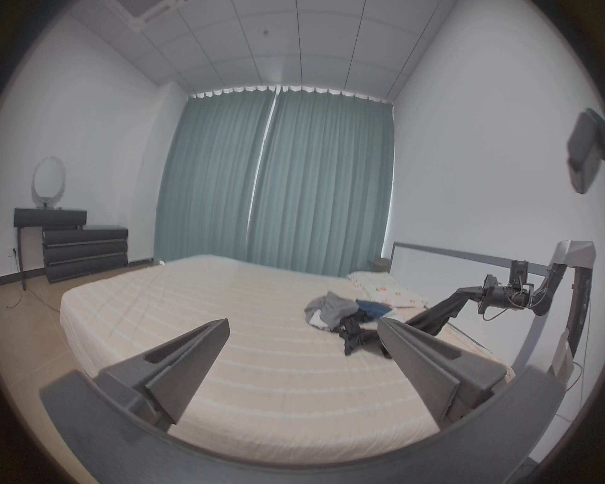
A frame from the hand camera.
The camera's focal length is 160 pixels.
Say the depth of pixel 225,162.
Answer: 194cm
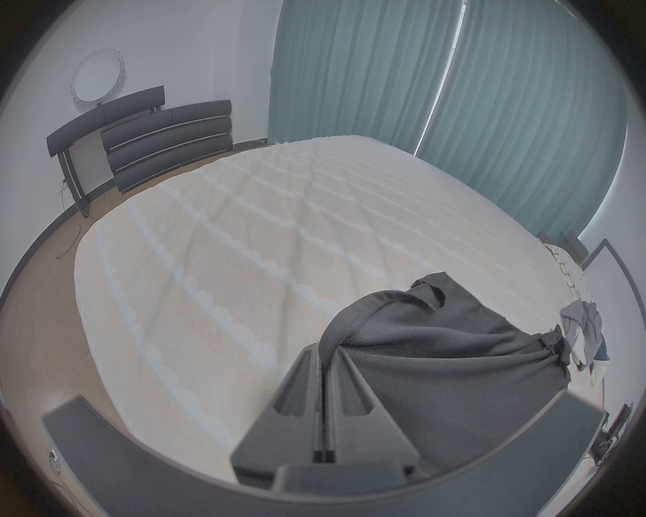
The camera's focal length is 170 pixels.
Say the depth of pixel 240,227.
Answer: 23cm
